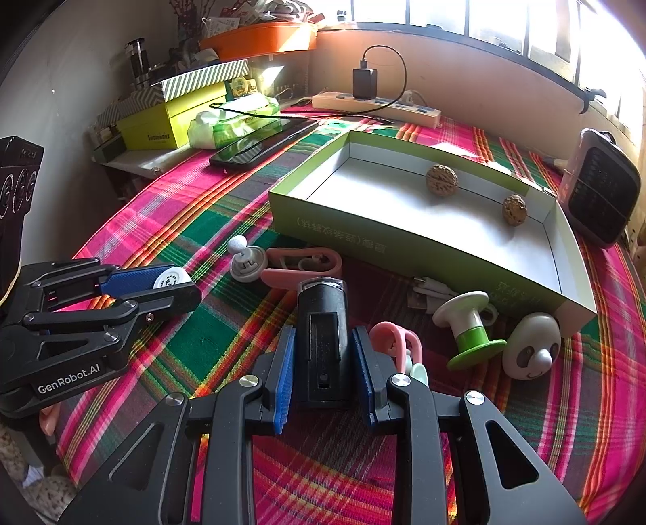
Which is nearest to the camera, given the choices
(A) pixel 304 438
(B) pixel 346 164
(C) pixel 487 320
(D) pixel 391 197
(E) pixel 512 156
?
(A) pixel 304 438

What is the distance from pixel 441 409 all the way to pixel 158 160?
0.478m

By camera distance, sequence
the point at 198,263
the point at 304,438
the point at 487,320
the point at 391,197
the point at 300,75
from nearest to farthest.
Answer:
the point at 304,438, the point at 487,320, the point at 198,263, the point at 391,197, the point at 300,75

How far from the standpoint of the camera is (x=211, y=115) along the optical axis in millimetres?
286

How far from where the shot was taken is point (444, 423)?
63mm

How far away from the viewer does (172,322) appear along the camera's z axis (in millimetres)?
139

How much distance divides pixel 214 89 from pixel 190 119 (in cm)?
8.0

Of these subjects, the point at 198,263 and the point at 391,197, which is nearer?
the point at 198,263

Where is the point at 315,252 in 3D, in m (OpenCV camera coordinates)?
(-0.003, -0.011, 0.148)

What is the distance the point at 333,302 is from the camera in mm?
119

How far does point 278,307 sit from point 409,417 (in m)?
0.101

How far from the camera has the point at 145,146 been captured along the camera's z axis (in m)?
0.384

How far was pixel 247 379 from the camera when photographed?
7.9 centimetres

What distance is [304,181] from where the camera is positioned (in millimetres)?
191

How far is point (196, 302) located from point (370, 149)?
0.222 metres

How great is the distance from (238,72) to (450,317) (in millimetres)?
530

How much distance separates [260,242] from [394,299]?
10.3 cm

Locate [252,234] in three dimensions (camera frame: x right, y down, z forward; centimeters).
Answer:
(-5.2, -2.8, 18.6)

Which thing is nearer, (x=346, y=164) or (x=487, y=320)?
(x=487, y=320)

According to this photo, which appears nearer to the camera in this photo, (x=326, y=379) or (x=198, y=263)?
(x=326, y=379)

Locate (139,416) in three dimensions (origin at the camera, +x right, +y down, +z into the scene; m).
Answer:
(-0.105, 0.084, 0.097)

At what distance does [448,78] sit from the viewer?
0.371 metres

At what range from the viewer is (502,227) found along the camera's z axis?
0.593ft
